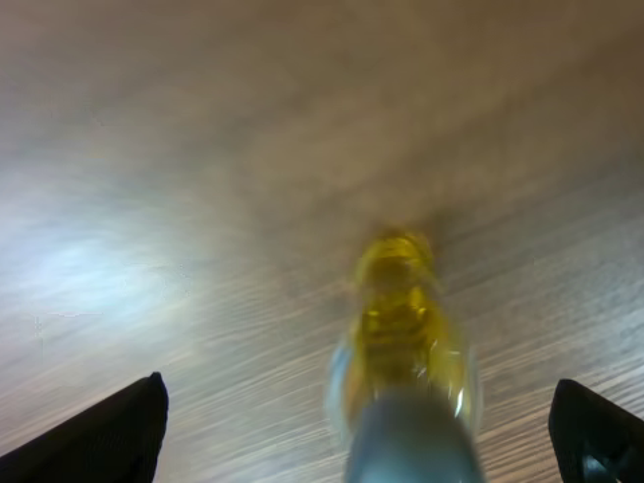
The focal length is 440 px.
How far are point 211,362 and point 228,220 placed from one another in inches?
3.52

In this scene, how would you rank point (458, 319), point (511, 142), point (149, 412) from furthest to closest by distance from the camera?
point (458, 319), point (511, 142), point (149, 412)

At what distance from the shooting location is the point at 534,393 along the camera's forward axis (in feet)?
0.815

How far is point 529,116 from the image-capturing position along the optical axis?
0.732ft

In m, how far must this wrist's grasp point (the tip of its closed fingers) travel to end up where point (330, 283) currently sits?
0.160

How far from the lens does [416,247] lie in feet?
0.797

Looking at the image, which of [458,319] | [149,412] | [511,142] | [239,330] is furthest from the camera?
[239,330]

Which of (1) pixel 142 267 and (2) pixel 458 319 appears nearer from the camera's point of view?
(2) pixel 458 319

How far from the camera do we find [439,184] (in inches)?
9.28

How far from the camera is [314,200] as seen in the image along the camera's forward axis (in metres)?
0.247

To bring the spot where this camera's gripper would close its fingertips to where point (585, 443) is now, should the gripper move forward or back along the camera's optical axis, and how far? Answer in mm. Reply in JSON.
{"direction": "back", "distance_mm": 18}

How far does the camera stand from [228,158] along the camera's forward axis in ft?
0.820

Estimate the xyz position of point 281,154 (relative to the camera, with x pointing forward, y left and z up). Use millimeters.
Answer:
(245, 22, 48)

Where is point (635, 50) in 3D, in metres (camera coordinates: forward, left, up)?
(0.210, -0.162, 0.099)

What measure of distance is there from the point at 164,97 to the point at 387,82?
0.406 ft

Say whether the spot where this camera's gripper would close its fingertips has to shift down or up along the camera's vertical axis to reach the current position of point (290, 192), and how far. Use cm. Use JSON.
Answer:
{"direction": "up", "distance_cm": 6.2}

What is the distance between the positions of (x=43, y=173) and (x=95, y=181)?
3.2 centimetres

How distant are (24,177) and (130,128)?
73mm

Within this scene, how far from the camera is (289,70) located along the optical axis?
0.777ft

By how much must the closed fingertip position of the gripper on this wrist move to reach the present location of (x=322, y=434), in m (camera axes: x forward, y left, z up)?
(0.178, 0.007, -0.086)

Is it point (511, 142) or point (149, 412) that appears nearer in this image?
point (149, 412)

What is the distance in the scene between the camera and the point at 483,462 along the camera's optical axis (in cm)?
26.0

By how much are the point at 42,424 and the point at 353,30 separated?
0.313m

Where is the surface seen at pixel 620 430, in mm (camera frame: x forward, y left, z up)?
(67, -49, -31)

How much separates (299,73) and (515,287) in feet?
0.556

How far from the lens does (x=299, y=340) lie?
0.863 feet

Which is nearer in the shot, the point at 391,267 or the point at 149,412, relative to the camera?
the point at 149,412
